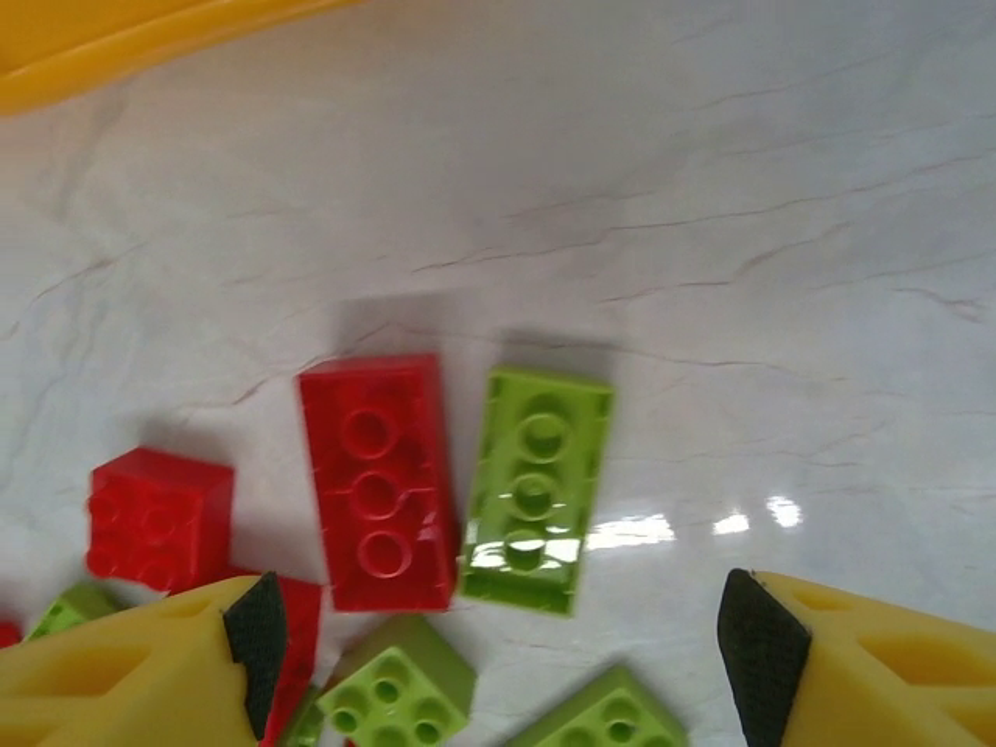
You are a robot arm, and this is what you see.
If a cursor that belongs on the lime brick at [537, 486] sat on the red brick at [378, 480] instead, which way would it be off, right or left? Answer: left
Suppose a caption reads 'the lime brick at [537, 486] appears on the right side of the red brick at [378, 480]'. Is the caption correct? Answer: yes
